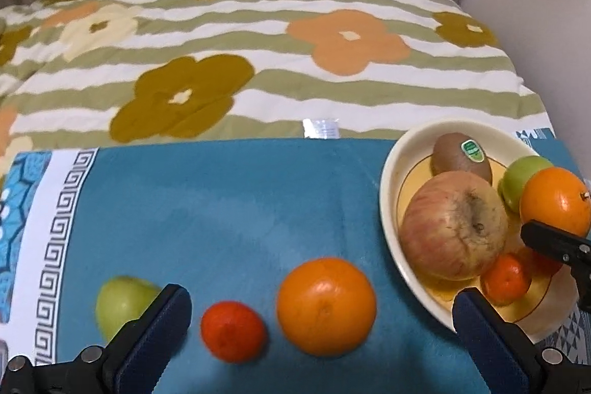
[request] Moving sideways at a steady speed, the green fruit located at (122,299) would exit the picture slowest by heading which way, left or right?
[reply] Right.
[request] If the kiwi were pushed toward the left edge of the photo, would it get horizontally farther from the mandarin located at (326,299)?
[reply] No.
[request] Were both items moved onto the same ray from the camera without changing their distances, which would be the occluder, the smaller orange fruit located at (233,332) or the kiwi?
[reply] The smaller orange fruit.
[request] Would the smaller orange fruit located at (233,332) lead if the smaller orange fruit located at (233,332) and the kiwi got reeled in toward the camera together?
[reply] Yes.
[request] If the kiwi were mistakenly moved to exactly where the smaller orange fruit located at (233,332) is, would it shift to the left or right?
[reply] Left.
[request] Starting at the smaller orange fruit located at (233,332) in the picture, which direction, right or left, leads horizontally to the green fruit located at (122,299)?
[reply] Left.
